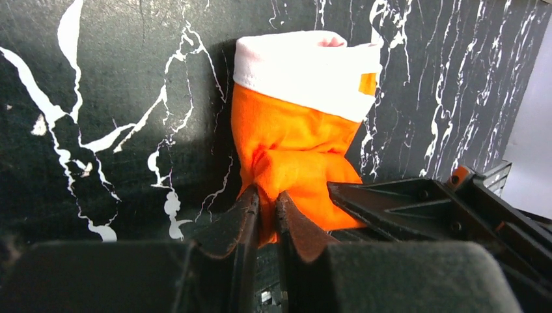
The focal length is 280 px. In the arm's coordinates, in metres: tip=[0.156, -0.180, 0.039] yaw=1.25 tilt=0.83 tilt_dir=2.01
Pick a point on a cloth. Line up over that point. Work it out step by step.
Cloth: at (303, 99)
Where the gripper would land: (238, 176)
Error right in the image ~ 0.023 m
Error up in the image ~ 0.048 m
Image right, in the arm's axes = (cos(yaw), sin(yaw)) = (cos(1.25), sin(1.25)) = (0.315, 0.949)
Image up, in the arm's axes = (-sin(yaw), cos(yaw)) = (-0.949, 0.315)
Move = error right * image right + error up * image up = 0.023 * (0.315, 0.949) + 0.048 * (-0.949, 0.315) = (-0.038, 0.037) m
New position = tip + move = (0.156, -0.180) + (-0.038, 0.037) = (0.118, -0.143) m
Length of the move = sqrt((-0.038)**2 + 0.037**2) = 0.053 m
Already lined up (within 0.02 m)? 0.053 >= 0.02, so no
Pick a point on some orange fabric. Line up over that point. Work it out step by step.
Orange fabric: at (292, 139)
Where the gripper would land: (238, 176)
Error right in the image ~ 0.017 m
Error up in the image ~ 0.027 m
Image right, in the arm's axes = (cos(yaw), sin(yaw)) = (cos(1.25), sin(1.25)) = (0.315, 0.949)
Image up, in the arm's axes = (-sin(yaw), cos(yaw)) = (-0.949, 0.315)
Move = error right * image right + error up * image up = 0.017 * (0.315, 0.949) + 0.027 * (-0.949, 0.315) = (-0.020, 0.025) m
New position = tip + move = (0.156, -0.180) + (-0.020, 0.025) = (0.136, -0.155) m
Length of the move = sqrt((-0.020)**2 + 0.025**2) = 0.032 m
Already lined up (within 0.02 m)? 0.032 >= 0.02, so no
